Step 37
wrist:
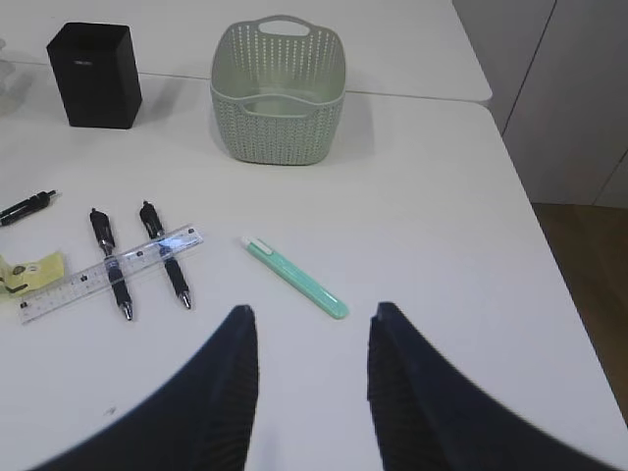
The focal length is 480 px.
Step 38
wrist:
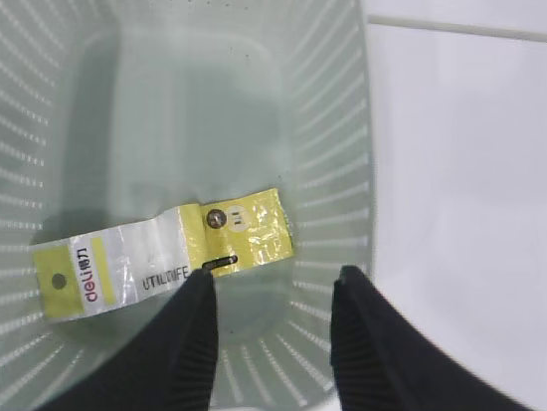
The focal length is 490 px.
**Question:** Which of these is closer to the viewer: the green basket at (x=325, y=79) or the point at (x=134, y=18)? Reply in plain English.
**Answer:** Going with the green basket at (x=325, y=79).

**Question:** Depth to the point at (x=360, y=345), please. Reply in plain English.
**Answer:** Depth: 93 mm.

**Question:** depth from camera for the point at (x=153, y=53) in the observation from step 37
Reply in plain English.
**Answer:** Roughly 761 mm from the viewpoint.

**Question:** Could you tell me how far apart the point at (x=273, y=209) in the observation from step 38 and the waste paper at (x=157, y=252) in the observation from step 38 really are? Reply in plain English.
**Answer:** Straight line: 64 mm.

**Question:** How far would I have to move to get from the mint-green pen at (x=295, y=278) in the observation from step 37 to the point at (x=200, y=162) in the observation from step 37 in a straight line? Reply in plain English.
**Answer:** They're about 213 mm apart.

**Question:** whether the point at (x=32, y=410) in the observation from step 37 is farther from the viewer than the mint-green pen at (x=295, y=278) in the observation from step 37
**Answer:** no

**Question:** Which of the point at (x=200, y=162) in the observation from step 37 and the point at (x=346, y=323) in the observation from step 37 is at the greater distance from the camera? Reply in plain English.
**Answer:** It would be the point at (x=200, y=162) in the observation from step 37.

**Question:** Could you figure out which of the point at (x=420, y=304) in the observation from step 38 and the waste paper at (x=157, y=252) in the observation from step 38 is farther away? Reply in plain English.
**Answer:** The point at (x=420, y=304) in the observation from step 38, it's more distant.

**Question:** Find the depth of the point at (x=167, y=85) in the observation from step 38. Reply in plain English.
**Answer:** Approximately 269 mm.

